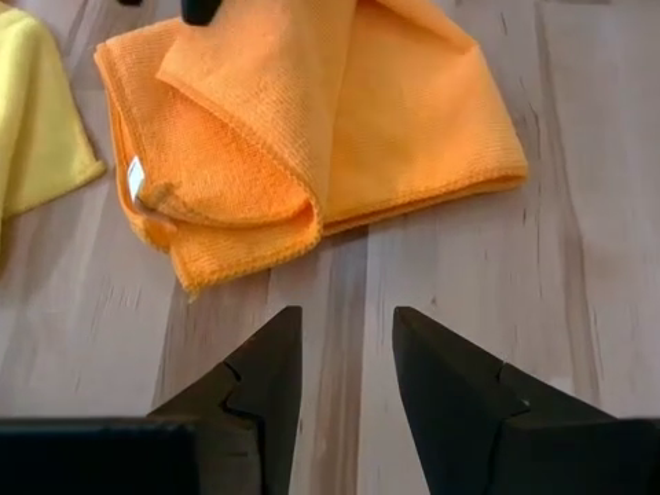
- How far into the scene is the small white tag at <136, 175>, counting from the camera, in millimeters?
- 193 millimeters
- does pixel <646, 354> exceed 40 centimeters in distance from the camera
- No
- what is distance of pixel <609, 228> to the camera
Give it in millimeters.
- 210 millimeters
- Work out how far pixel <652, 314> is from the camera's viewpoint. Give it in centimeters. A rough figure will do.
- 20 centimeters
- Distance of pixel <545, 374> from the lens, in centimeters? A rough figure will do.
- 19 centimeters
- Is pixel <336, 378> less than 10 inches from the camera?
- Yes
